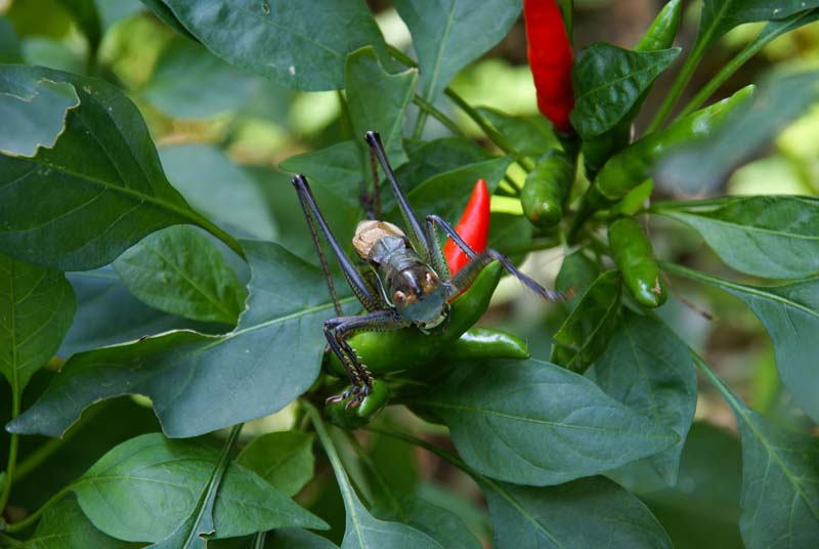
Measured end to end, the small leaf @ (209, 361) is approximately 7.0 centimeters.
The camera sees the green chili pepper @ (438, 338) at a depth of 22.2 centimeters.
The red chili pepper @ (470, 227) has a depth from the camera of 23.8 centimeters.
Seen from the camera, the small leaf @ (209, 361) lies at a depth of 22.8 centimeters.
